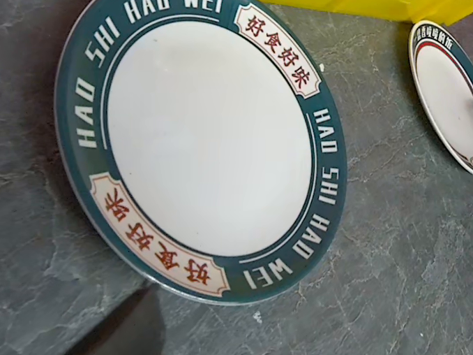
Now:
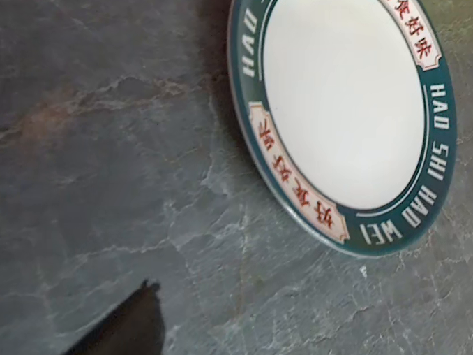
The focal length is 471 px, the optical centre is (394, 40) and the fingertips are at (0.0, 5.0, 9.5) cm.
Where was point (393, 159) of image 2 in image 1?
[278, 195]
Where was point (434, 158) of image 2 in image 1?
[325, 184]
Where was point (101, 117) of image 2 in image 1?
out of view
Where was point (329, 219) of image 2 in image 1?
[204, 275]
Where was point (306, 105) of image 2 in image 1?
[166, 163]
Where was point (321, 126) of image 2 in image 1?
[188, 181]
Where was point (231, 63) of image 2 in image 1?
[61, 141]
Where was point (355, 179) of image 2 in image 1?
[234, 226]
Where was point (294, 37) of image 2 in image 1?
[145, 95]
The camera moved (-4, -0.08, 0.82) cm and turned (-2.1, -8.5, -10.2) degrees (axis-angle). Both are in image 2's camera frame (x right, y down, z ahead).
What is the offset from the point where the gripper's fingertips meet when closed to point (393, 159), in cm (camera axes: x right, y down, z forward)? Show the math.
Match in image 1: (278, 195)
Lens distortion: small
Corrected for the turn = (278, 195) rotated by (2.1, 8.5, 10.2) degrees = (328, 156)
Parallax in x = 328 - 393 = -65 px
Pixels from centre = 328 - 394 = -66 px
Depth = (focal length * move right - pixels from centre * move ahead) / parallax = (471 * (-4) - (-66) * 0.82) / (-65) = (-1884 - (-54.12)) / (-65) = -1829.88 / (-65) = 28.2 cm
Right of the camera ≈ 0.0 cm
Down from the camera ≈ 6.7 cm
Offset = (right, down, depth) - fingertips = (0.0, 6.7, 28.2) - (0.0, 5.0, 9.5) = (0.0, 1.7, 18.7) cm
Between the fingers? no
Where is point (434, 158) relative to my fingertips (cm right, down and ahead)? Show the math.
Match in image 1: (325, 184)
Lens distortion: small
Corrected for the turn = (325, 184) rotated by (2.1, 8.5, 10.2) degrees = (373, 156)
Parallax in x = 373 - 434 = -61 px
Pixels from centre = 373 - 394 = -21 px
Depth = (focal length * move right - pixels from centre * move ahead) / parallax = (471 * (-4) - (-21) * 0.82) / (-61) = (-1884 - (-17.22)) / (-61) = -1866.78 / (-61) = 30.6 cm
Right of the camera ≈ 2.6 cm
Down from the camera ≈ 7.2 cm
Offset = (right, down, depth) - fingertips = (2.6, 7.2, 30.6) - (0.0, 5.0, 9.5) = (2.6, 2.2, 21.1) cm
Between the fingers? no
